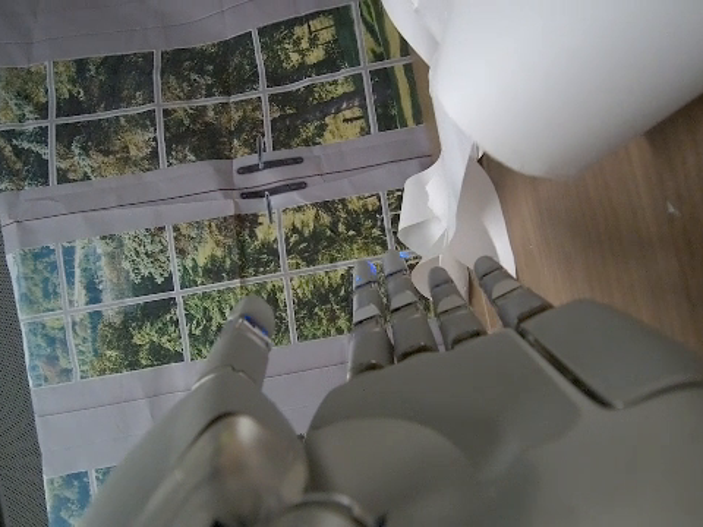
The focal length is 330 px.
In this picture, how far from the camera is pixel (413,70)?
A: 0.318 meters B: 1.181 meters C: 0.613 meters
-> C
I need to know: is pixel (145,286) over 0.4 meters from the camera?
A: Yes B: No
-> A
How far is pixel (636,161) from where the picture was taken?
A: 0.120 meters B: 0.249 meters
-> A
